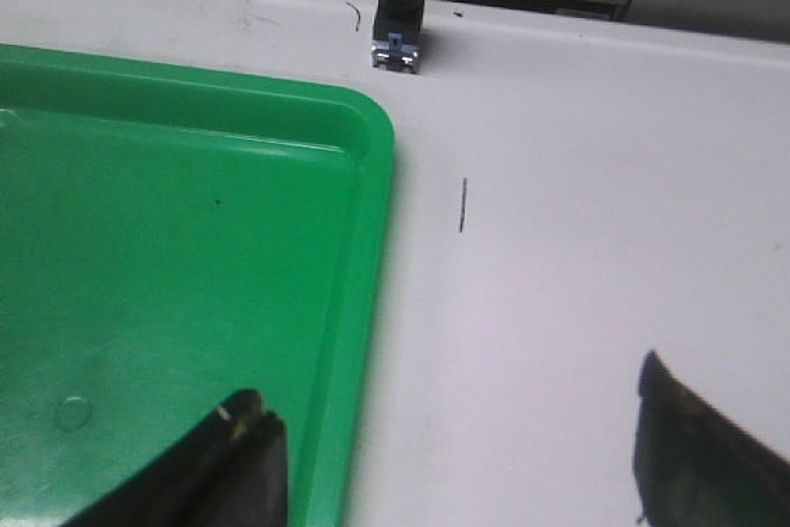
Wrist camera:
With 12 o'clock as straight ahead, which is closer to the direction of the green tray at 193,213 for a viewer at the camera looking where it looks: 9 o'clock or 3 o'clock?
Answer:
9 o'clock
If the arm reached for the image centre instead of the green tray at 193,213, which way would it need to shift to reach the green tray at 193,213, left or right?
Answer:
left
